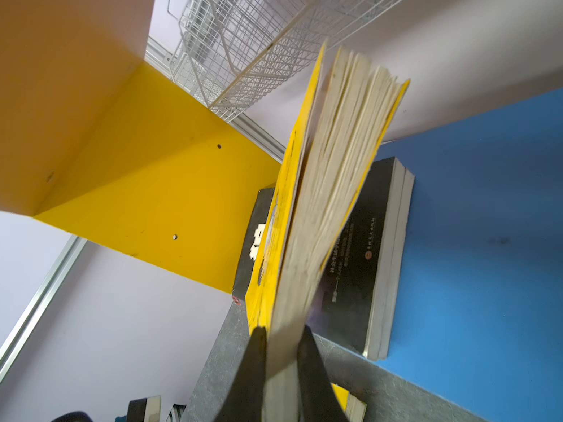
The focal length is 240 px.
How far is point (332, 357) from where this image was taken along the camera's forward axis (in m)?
0.372

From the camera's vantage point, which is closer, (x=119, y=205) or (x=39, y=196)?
(x=39, y=196)

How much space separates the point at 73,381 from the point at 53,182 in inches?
21.39

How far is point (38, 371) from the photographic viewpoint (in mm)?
507

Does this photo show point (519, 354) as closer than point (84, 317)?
Yes

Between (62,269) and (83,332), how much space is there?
14.3 cm

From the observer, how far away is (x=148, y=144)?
11.29 inches

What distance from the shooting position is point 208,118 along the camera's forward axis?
1.087 feet

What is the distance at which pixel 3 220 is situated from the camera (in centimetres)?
47.1

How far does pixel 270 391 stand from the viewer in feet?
0.251

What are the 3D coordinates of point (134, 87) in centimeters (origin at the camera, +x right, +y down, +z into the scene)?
(-17.5, -13.8, 28.1)

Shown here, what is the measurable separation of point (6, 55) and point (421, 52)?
39.6 cm

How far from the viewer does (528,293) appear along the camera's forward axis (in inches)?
5.34

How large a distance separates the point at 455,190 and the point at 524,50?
0.219 meters

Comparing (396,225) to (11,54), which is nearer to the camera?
(11,54)

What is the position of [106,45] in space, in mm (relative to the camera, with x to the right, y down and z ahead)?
(-134, -119, 180)

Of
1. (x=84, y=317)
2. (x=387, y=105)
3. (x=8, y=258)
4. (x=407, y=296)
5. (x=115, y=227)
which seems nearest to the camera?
(x=387, y=105)

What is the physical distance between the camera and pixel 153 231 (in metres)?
0.286

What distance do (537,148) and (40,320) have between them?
78.2 cm

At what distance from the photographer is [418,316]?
0.173 meters

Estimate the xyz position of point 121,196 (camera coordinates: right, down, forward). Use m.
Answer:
(-0.179, -0.016, 0.269)

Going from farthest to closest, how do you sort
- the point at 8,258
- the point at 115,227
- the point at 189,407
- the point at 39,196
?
the point at 189,407
the point at 8,258
the point at 115,227
the point at 39,196

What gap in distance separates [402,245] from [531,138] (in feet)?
0.351
